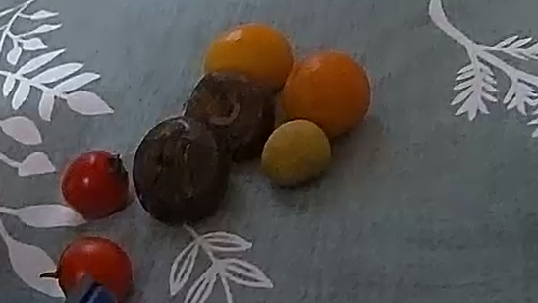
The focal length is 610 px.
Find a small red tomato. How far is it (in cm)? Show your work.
Pixel: (94, 184)
Opposite edges: (82, 153), (107, 215)
Size in pixels = sqrt((107 - 82)**2 + (215 - 153)**2) = 67 px
Physical size ~ 2.8 cm
Distance = focal length * physical size / size in pixels = 610 * 2.8 / 67 = 25.5 cm
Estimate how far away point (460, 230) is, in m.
0.212
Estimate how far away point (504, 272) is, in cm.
19.4
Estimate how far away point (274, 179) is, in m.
0.243
